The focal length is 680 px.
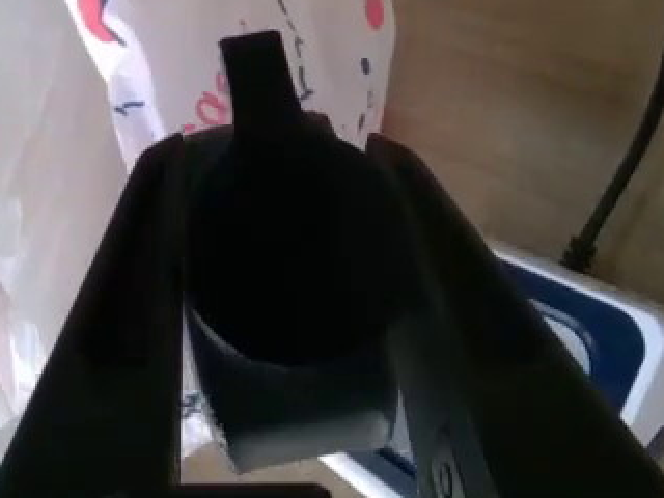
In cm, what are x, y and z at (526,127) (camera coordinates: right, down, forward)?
(7.9, -5.1, 29.4)

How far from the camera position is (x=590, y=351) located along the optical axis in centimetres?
20.5

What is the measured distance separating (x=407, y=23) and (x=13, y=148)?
227 mm

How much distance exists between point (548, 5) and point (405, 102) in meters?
0.073

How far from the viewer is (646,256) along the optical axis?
263 mm

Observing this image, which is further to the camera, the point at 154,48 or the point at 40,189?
the point at 40,189

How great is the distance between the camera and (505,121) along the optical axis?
30.0 centimetres

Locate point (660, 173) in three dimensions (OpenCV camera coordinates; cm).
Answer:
(11.7, -2.8, 26.4)

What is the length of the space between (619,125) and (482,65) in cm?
6.5

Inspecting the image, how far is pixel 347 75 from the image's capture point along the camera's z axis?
0.268m

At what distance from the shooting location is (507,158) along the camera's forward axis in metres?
0.296

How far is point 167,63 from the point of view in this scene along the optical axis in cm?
21.6

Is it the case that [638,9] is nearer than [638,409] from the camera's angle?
No

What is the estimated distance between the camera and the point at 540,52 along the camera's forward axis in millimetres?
297

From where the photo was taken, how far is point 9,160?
361mm

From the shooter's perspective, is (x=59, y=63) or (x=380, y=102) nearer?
(x=380, y=102)

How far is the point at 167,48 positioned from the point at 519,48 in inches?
6.32
